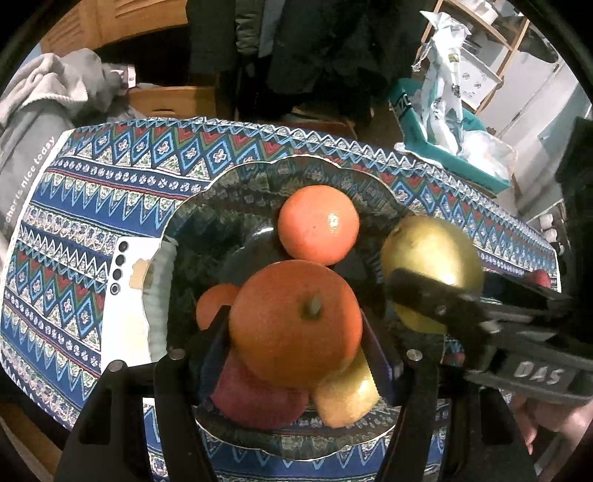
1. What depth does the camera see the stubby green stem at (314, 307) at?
8.3 cm
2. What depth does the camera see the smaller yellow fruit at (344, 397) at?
11.9 cm
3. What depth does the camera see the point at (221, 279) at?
19.9 cm
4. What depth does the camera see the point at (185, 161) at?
21.8 cm
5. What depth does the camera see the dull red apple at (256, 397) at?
10.7 cm
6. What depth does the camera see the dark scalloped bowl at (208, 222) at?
20.6 cm
